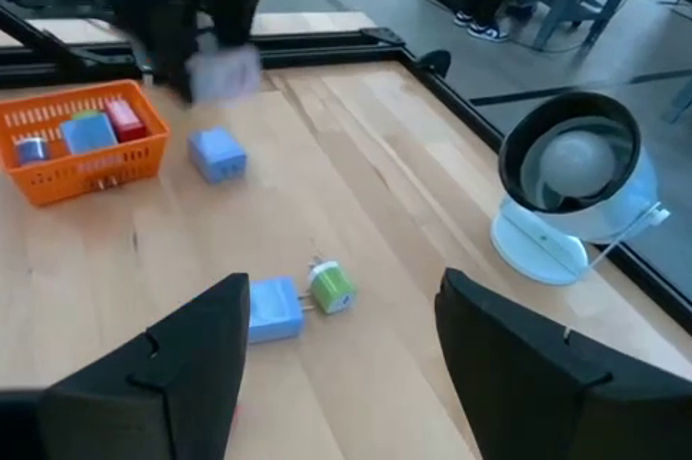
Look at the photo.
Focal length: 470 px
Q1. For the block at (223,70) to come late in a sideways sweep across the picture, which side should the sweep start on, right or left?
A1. right

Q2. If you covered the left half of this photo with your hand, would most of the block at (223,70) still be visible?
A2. no

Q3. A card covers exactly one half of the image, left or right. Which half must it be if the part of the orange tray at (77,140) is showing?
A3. right

